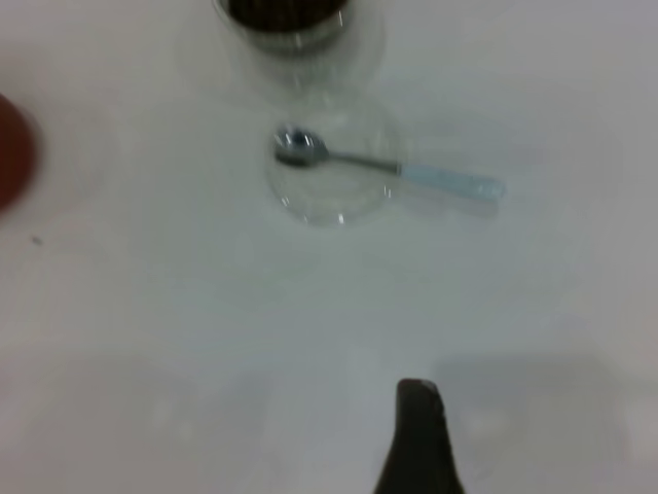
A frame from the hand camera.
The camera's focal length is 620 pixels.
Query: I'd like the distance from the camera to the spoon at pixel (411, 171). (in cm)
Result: About 39.6 cm.
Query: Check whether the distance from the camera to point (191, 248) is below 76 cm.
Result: Yes
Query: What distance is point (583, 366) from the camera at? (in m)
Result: Somewhere near 0.355 m.
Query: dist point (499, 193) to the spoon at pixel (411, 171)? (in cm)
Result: approx 5.5 cm
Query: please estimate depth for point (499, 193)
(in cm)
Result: Point (499, 193) sits about 38.5 cm away.
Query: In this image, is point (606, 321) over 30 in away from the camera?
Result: No
